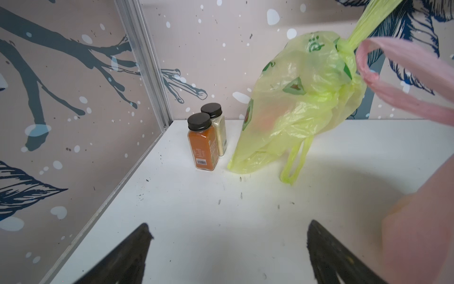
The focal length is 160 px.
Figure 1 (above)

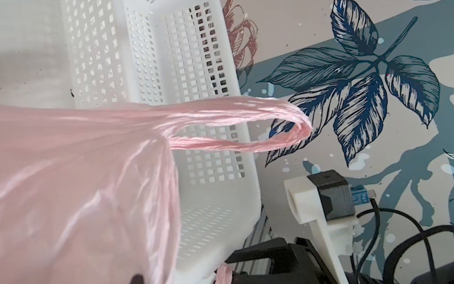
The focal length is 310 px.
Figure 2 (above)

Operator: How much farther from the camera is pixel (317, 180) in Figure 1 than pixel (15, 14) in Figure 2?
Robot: 0.057m
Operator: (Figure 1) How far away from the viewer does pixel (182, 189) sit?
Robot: about 0.305m
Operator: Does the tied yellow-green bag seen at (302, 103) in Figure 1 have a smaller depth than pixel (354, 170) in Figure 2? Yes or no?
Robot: yes
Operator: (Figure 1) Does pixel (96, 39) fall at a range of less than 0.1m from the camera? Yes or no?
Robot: no
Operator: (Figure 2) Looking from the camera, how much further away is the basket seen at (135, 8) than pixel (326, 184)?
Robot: about 0.121m
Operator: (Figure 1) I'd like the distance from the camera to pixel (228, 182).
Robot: about 0.309m
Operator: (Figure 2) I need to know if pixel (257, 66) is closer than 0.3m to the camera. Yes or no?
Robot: no
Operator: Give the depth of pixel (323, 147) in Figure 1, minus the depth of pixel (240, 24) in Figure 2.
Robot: -0.328m
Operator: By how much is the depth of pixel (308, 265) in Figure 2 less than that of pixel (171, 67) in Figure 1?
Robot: 0.165m
